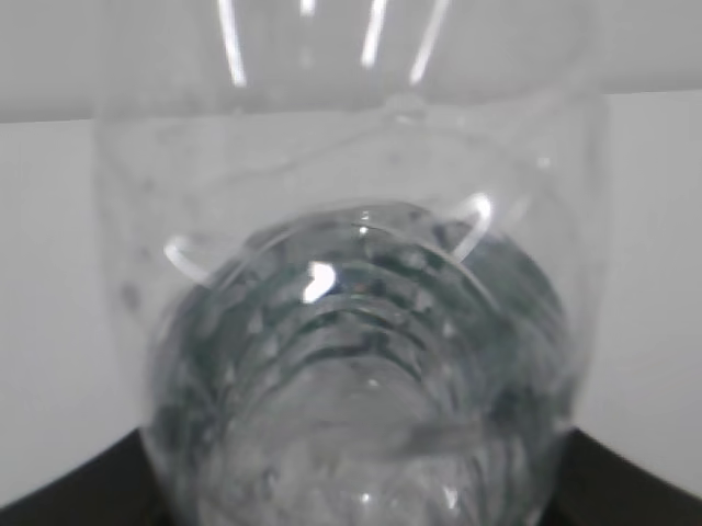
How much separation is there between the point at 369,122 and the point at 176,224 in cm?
14.6

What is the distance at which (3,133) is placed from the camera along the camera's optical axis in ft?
1.358

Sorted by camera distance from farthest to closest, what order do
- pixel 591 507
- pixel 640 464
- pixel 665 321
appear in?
pixel 665 321 → pixel 640 464 → pixel 591 507

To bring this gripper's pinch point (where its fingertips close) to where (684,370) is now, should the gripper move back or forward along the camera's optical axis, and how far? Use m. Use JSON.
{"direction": "forward", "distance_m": 0.045}

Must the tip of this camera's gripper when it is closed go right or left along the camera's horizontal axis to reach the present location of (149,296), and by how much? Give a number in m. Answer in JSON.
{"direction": "left", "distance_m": 0.087}

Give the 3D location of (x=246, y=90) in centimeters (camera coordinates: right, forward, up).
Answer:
(-7.7, 38.8, 11.0)

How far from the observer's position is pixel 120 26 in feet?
1.237

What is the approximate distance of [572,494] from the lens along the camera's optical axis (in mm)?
64

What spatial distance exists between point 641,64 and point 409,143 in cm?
14.5

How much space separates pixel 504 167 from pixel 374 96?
0.122m

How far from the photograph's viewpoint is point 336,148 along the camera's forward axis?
332mm

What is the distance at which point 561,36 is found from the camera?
1.072 ft

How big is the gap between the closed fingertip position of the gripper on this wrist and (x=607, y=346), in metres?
0.102

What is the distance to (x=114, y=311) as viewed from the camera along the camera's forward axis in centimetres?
22.9

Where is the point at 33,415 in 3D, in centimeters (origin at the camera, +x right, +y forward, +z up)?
(-11.2, 19.0, -6.1)

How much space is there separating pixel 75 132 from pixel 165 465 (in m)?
0.386

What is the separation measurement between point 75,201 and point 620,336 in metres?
0.288

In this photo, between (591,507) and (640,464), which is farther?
(640,464)

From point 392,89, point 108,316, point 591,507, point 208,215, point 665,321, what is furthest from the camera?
point 392,89

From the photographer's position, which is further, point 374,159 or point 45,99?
point 45,99

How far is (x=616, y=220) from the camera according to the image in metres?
0.229

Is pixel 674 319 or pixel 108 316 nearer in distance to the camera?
pixel 674 319

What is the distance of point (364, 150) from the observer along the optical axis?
32.8cm

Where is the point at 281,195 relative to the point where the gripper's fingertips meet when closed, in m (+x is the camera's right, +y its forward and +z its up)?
(-0.038, 0.174, 0.052)

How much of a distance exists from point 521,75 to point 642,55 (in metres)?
0.068

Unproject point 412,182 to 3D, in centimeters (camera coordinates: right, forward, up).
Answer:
(3.3, 29.5, 3.3)

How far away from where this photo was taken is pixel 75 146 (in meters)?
0.376
